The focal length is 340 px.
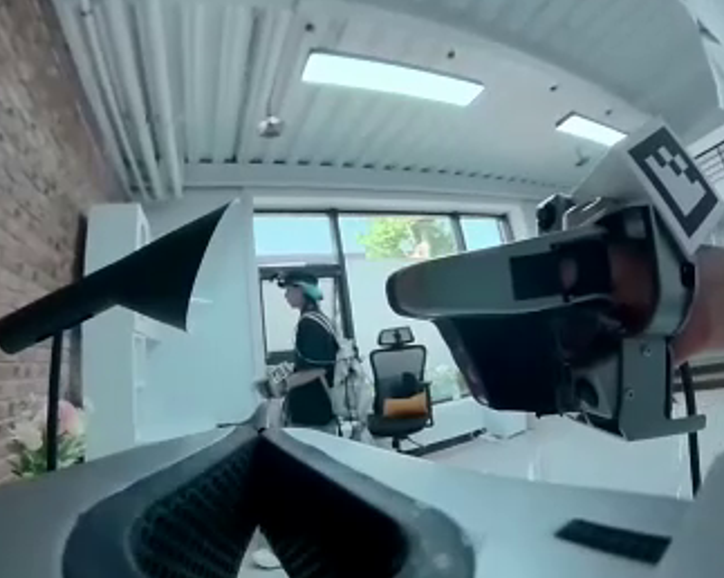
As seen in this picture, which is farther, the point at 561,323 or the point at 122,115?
the point at 122,115

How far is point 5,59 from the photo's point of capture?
508 millimetres

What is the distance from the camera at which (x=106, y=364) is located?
46.75 inches

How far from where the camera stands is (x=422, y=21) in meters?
1.57

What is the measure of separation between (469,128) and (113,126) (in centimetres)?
303.1

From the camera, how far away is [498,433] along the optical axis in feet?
11.17

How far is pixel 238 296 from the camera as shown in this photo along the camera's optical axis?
8.978 feet

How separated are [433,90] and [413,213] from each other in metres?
2.18

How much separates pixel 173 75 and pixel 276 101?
0.80 m

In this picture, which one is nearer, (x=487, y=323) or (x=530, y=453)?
(x=487, y=323)

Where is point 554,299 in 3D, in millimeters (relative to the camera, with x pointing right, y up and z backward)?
(92, -6, -163)

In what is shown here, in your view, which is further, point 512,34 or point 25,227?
point 512,34

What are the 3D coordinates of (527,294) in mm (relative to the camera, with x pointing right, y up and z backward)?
(79, -3, -164)

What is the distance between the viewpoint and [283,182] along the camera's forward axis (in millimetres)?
3081

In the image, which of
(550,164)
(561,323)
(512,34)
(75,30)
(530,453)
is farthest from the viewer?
(550,164)

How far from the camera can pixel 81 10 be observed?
0.78 metres

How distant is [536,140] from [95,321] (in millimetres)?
4253

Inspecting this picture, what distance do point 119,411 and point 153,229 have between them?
1.87m

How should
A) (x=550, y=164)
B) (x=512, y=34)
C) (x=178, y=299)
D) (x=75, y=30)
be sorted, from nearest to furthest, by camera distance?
1. (x=178, y=299)
2. (x=75, y=30)
3. (x=512, y=34)
4. (x=550, y=164)

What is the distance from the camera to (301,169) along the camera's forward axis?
319.2 cm

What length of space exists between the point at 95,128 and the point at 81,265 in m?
0.85

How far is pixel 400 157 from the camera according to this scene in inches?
137.03

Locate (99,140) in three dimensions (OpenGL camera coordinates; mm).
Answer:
(-1532, 918, -1517)
